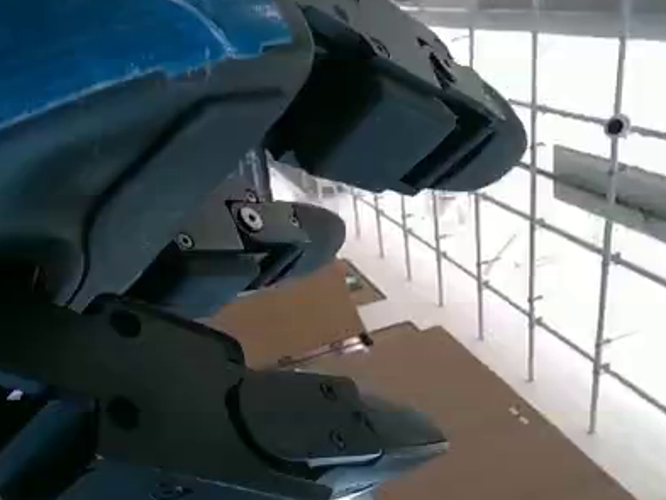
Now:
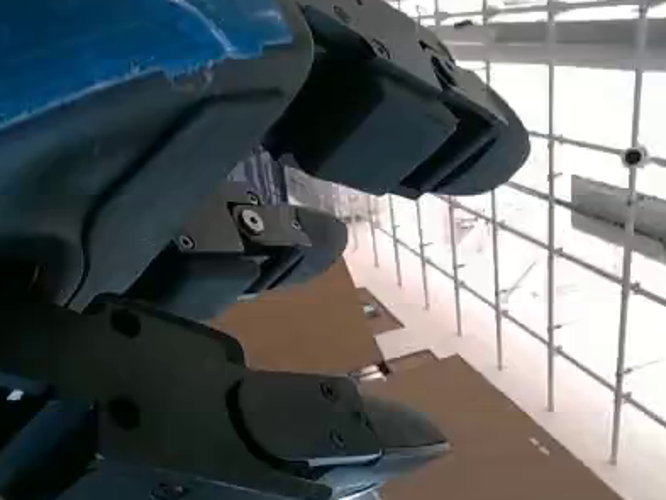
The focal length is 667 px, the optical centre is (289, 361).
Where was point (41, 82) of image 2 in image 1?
on the gripper
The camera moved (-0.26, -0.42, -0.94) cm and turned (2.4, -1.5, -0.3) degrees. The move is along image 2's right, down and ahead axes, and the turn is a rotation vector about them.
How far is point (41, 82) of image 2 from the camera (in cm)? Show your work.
In image 1: it moves with the camera, so can't triangulate
Estimated depth ~ 5.4 cm
